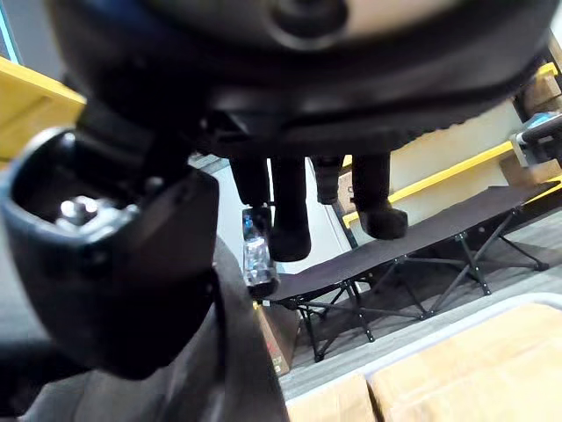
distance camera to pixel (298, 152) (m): 0.062
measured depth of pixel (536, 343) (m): 0.253
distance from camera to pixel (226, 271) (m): 0.075
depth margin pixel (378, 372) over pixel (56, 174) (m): 0.271
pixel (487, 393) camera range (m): 0.227
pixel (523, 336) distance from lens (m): 0.269
